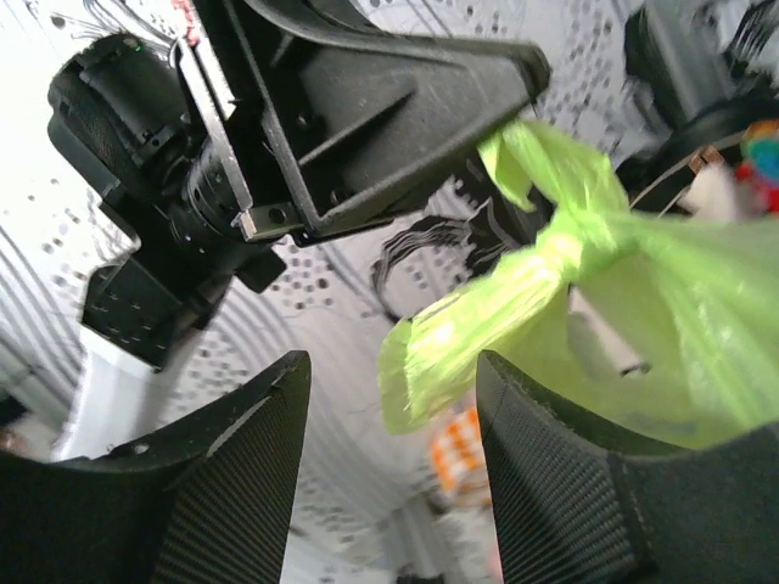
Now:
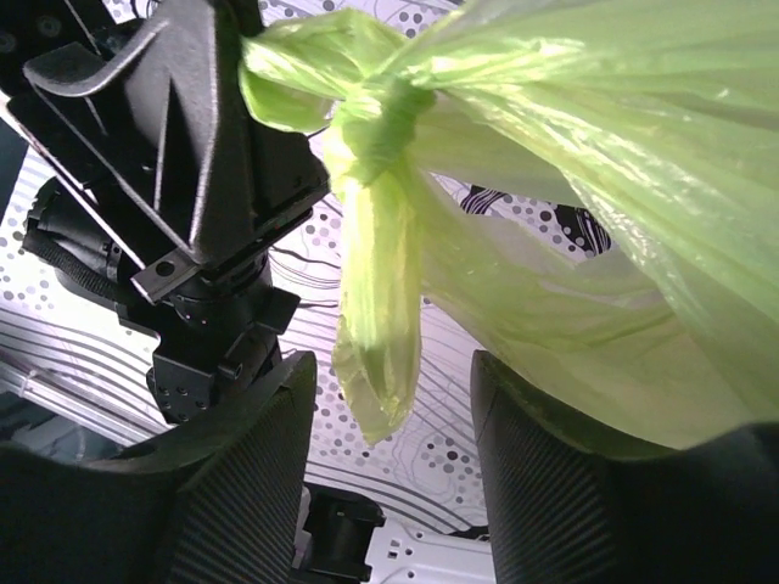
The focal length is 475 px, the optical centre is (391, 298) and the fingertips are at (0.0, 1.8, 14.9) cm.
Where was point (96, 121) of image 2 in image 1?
[276, 53]
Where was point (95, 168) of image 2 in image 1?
[250, 91]
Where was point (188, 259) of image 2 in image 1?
[300, 218]
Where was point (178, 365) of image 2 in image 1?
[152, 280]
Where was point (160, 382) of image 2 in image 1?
[114, 285]
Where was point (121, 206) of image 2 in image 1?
[245, 132]
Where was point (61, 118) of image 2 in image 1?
[234, 26]
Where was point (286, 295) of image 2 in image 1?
[278, 261]
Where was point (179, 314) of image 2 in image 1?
[174, 229]
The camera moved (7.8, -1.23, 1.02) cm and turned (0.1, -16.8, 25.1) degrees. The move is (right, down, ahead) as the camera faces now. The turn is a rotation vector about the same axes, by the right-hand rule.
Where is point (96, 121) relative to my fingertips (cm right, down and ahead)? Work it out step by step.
In image 1: (276, 53)
Lens distortion: small
Without the rotation = (276, 53) rotated by (-0.1, 16.8, -25.1) degrees = (326, 106)
Parallax in x = 326 - 96 = 230 px
Pixels from centre = 326 - 391 = -65 px
Depth = (focal length · move right - pixels from centre · move ahead) / parallax = (475 · 7.8 - (-65) · 1.02) / 230 = (3705 - (-66.3)) / 230 = 3771.3 / 230 = 16.4 cm
Right of the camera = (x - centre x) · depth / focal length = (96 - 391) · 16.4 / 475 = -10.2 cm
Down from the camera = (y - centre y) · depth / focal length = (121 - 298) · 16.4 / 475 = -6.1 cm
Offset = (right, down, depth) - fingertips = (-10.2, -6.1, 16.4) - (0.0, 1.8, 14.9) = (-10.2, -7.9, 1.5) cm
Between the fingers? no
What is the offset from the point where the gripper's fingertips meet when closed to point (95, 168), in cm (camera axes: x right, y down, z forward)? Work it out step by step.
In image 1: (250, 91)
Lens distortion: small
Without the rotation = (250, 91) rotated by (-0.1, 16.8, -25.1) degrees = (321, 151)
Parallax in x = 321 - 95 = 226 px
Pixels from centre = 321 - 391 = -70 px
Depth = (focal length · move right - pixels from centre · move ahead) / parallax = (475 · 7.8 - (-70) · 1.02) / 226 = (3705 - (-71.4)) / 226 = 3776.4 / 226 = 16.7 cm
Right of the camera ≈ -10.6 cm
Down from the camera ≈ -4.7 cm
Offset = (right, down, depth) - fingertips = (-10.6, -4.7, 16.7) - (0.0, 1.8, 14.9) = (-10.6, -6.5, 1.8) cm
Between the fingers? no
